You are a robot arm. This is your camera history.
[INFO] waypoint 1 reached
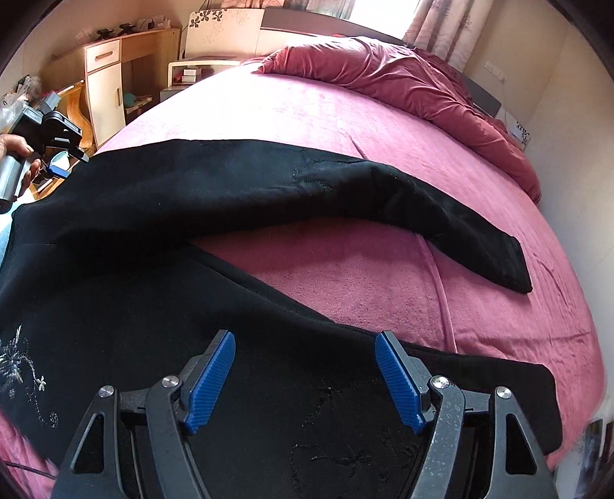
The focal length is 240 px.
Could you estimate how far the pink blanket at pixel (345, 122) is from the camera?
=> about 482 mm
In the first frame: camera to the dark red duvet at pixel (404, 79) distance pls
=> about 745 mm
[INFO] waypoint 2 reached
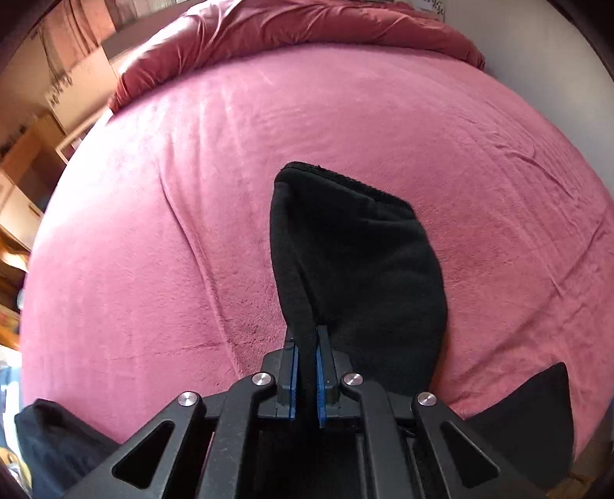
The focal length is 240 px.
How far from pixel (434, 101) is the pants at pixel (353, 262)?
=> about 398 mm
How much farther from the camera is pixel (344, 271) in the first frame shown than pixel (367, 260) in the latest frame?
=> 57 mm
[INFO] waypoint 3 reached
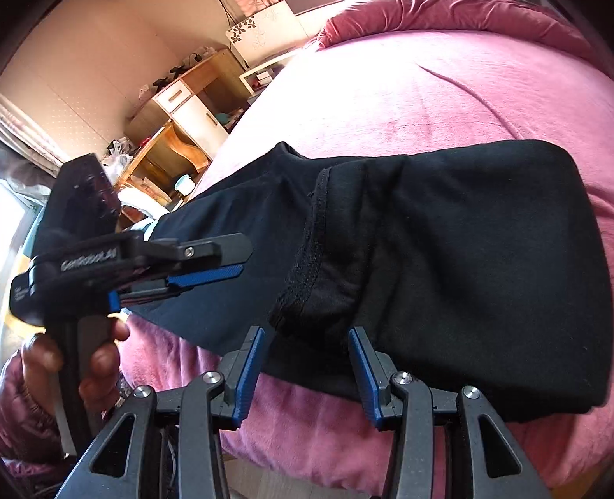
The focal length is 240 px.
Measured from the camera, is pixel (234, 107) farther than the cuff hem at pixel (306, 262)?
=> yes
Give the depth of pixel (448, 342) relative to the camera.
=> about 103 mm
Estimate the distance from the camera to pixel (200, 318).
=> about 214 mm
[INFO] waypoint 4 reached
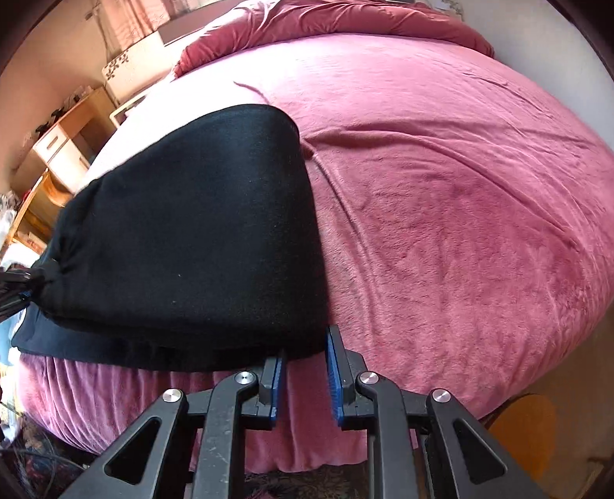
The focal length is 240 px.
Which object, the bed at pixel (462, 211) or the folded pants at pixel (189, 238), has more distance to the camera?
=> the bed
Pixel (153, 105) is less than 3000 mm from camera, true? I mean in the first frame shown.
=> yes
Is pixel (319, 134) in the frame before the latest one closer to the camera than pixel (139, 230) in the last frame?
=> no
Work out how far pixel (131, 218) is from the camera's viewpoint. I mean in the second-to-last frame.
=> about 1096 mm
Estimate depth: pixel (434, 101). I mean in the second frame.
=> about 334 mm
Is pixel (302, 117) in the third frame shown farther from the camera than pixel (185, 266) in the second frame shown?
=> yes
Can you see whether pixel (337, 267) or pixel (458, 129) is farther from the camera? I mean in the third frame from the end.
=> pixel (458, 129)
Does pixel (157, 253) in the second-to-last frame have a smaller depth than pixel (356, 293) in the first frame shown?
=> yes
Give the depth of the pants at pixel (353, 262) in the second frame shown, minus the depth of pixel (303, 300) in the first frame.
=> -31 mm
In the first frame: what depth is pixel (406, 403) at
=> about 68 mm
